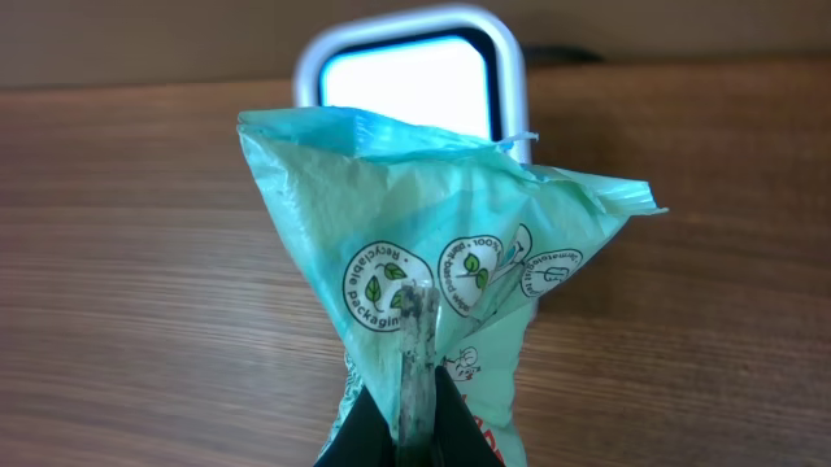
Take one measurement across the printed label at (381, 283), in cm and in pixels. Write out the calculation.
Actual span ≈ 1.6 cm
Opposite edges: (357, 318), (406, 250)
Span in pixels = √((406 − 357)² + (318 − 250)²) = 84 px
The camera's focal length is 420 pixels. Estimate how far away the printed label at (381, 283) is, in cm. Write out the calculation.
Distance = focal length × actual span ÷ span in pixels = 420 × 1.6 ÷ 84 = 8.0 cm
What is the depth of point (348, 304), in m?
0.076
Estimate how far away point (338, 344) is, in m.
0.229
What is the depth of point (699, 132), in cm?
21.5
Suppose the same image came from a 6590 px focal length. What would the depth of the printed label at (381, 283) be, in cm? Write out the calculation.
Distance = focal length × actual span ÷ span in pixels = 6590 × 1.6 ÷ 84 = 125.5 cm
